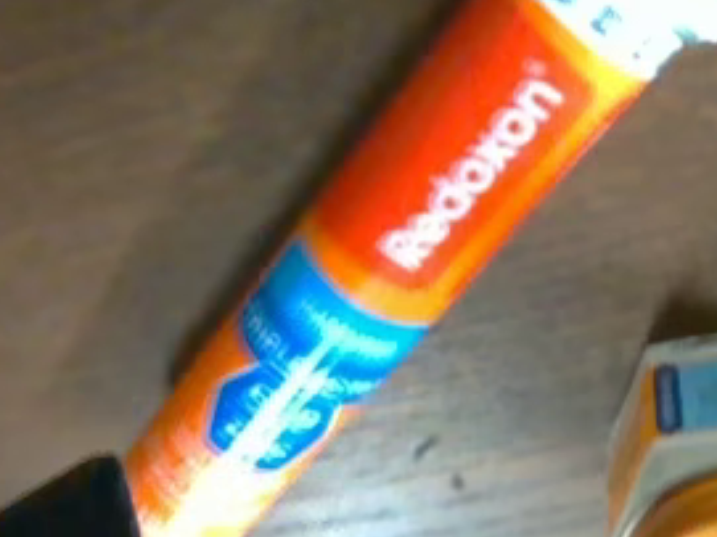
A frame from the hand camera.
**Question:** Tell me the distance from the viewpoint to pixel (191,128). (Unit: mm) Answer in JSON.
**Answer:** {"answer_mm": 166}

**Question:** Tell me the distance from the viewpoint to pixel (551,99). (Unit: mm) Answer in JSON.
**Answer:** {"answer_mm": 112}

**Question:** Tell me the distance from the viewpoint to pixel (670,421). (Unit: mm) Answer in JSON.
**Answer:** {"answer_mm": 129}

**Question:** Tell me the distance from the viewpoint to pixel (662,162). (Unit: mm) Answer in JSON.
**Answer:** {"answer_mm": 142}

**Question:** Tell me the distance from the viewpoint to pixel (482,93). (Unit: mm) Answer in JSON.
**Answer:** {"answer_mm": 116}

